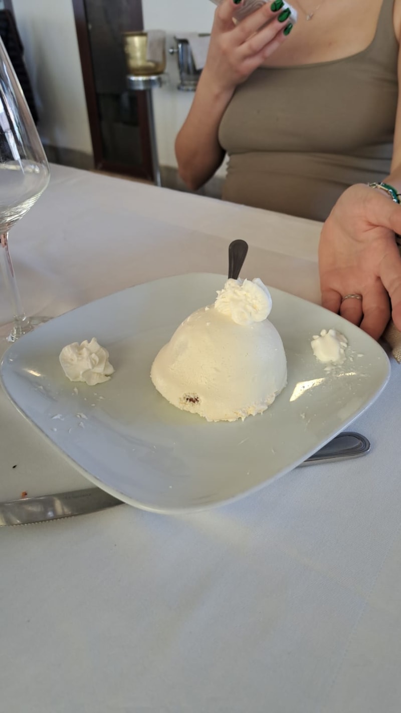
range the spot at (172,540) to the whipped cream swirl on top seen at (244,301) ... 17.8 cm.
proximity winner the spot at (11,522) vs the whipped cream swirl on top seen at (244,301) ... The spot at (11,522).
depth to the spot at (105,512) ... 38.9 cm.
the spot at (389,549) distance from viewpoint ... 36.7 cm.
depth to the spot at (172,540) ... 37.5 cm.
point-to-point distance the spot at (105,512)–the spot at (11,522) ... 5.6 cm.
